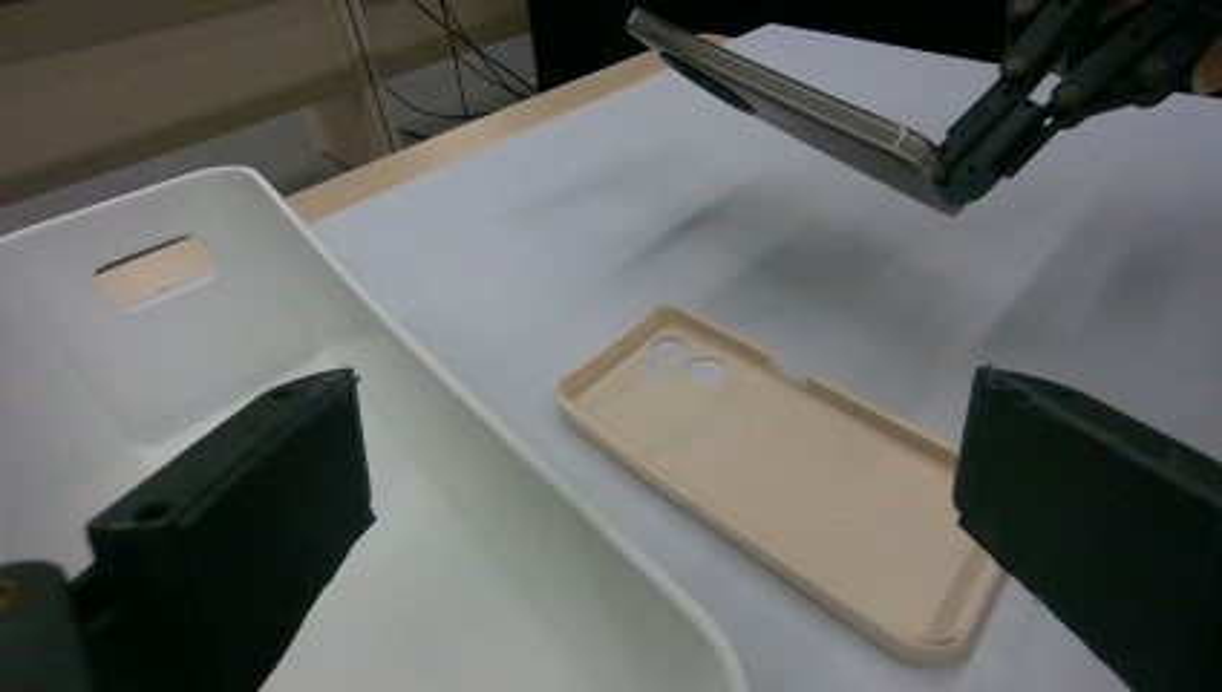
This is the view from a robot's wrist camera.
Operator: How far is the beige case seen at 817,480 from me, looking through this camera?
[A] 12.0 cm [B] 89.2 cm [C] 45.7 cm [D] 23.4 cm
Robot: [D] 23.4 cm
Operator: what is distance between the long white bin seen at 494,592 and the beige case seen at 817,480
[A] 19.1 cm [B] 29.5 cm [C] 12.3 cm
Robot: [C] 12.3 cm
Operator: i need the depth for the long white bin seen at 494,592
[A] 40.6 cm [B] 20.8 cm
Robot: [B] 20.8 cm
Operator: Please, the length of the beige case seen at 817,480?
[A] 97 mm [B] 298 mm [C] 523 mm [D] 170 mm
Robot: [D] 170 mm
